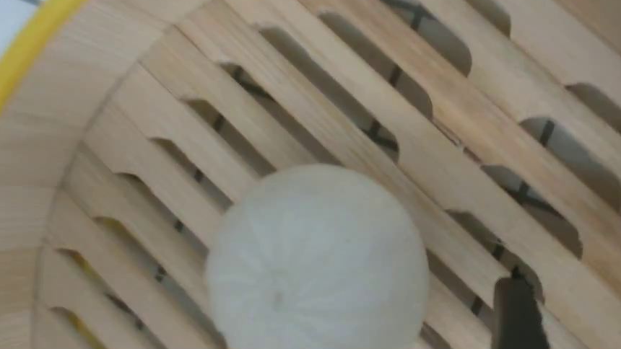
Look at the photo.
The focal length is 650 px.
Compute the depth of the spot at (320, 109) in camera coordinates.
It's 0.179 m away.
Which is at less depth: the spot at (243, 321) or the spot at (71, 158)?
That would be the spot at (243, 321).
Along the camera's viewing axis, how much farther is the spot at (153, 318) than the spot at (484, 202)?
By about 0.028 m.
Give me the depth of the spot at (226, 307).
Depth: 0.147 m.
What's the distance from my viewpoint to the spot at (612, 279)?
Somewhere near 0.152 m.
